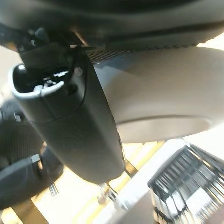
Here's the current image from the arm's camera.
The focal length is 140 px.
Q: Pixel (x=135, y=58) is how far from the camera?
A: Looks like 8.6 cm.
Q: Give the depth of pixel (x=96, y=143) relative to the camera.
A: Close to 7.3 cm.
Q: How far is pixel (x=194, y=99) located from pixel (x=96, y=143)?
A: Around 8.7 cm, point to point.
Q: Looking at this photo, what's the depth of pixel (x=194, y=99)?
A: About 11.2 cm from the camera.
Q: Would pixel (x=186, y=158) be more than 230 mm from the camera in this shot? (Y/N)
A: Y
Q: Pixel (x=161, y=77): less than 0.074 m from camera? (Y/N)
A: N
